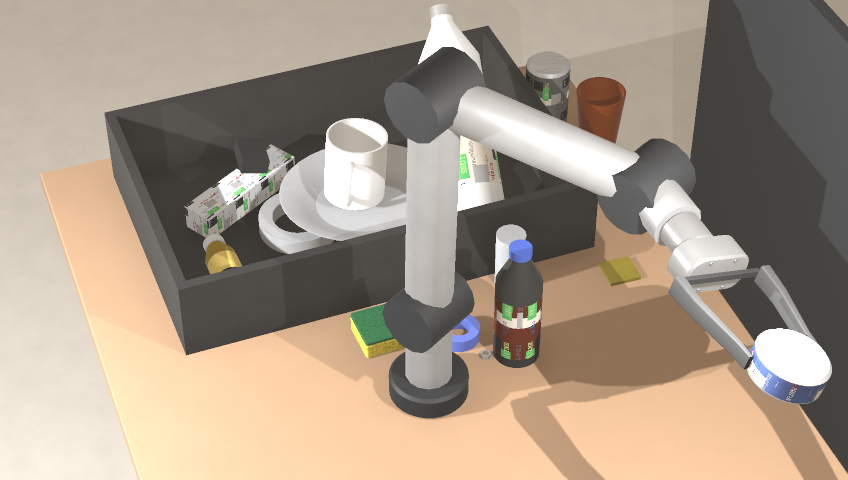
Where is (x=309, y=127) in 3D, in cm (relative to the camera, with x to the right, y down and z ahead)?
(-17.4, -17.1, 280.6)

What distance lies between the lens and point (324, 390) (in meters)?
2.420

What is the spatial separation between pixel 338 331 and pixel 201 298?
202 mm

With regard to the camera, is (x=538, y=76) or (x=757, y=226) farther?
(x=757, y=226)

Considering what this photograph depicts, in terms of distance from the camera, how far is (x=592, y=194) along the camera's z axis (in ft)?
8.394

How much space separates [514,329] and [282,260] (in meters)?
0.318

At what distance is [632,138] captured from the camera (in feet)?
12.773

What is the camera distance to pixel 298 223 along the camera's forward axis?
2.567m

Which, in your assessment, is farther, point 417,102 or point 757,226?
point 757,226

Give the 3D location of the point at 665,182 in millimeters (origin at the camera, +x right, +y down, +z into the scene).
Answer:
(273, -65, 2086)

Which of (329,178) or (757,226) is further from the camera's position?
(757,226)

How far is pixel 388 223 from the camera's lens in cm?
259.6

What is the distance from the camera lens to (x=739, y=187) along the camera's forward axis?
307.2 centimetres

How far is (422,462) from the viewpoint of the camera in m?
2.326

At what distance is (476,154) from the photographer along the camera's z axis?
2.544 meters

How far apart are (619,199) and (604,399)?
39.8 centimetres

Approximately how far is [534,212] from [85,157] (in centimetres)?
157.2
